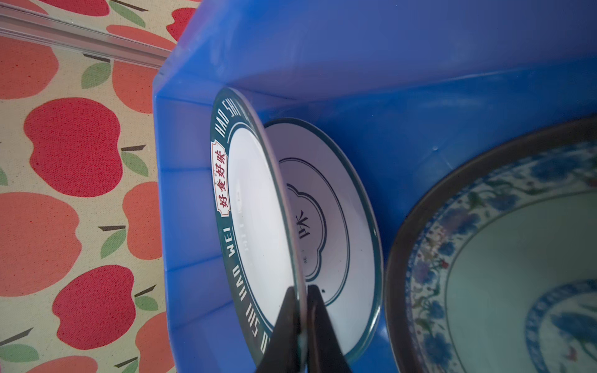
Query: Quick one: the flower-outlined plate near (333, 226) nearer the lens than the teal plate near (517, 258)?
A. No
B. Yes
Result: A
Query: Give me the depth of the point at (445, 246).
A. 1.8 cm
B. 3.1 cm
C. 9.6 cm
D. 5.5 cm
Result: C
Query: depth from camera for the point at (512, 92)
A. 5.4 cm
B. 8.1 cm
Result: B
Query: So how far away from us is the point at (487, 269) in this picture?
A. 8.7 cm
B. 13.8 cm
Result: A
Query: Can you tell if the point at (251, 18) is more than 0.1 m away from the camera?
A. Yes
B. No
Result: B
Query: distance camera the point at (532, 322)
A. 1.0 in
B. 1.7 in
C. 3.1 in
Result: C
